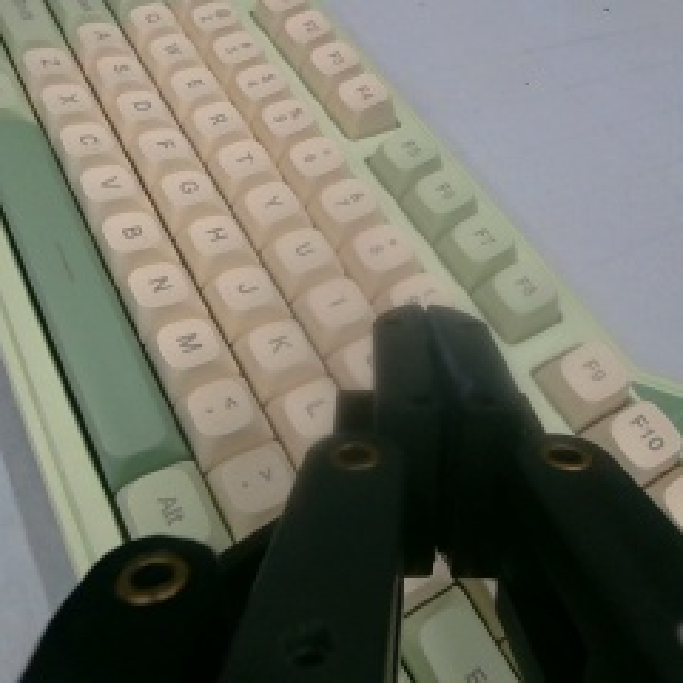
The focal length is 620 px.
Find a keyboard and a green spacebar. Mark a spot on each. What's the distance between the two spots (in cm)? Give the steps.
Keyboard: pixel (214, 200), depth ≈ 17.2 cm
Green spacebar: pixel (135, 436), depth ≈ 13.2 cm
Gap in the image plane ≈ 6.0 cm
Depth gap = 17.2 − 13.2 = 4.0 cm
Total distance = √(gap in the image plane² + depth gap²) = √(6.0² + 4.0²) = 7.2 cm
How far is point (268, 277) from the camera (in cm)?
16.3
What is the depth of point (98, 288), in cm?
15.1
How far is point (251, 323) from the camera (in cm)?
15.3
